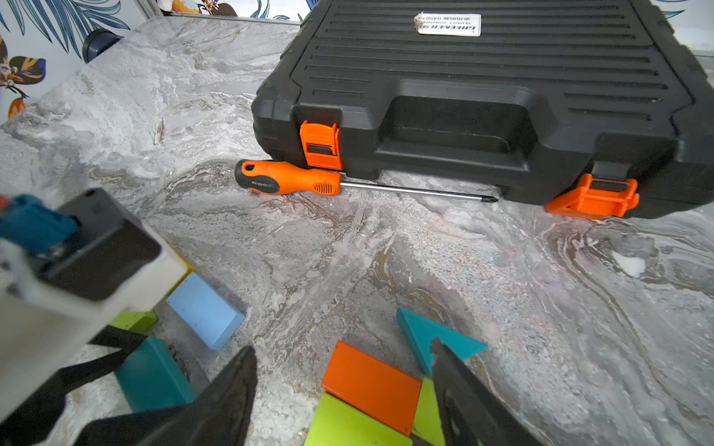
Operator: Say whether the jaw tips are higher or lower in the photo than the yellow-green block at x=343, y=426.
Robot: Higher.
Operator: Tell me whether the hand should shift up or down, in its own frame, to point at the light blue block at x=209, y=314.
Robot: Down.
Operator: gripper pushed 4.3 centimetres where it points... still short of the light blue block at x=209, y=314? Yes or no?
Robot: Yes.
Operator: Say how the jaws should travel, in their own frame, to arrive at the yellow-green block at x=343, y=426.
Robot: 0.2 centimetres to the left, 8.8 centimetres down, 2.1 centimetres forward.
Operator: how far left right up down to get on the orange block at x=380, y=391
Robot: 2.1 centimetres to the right, 7.7 centimetres down.
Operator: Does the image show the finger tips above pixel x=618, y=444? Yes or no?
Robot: Yes.
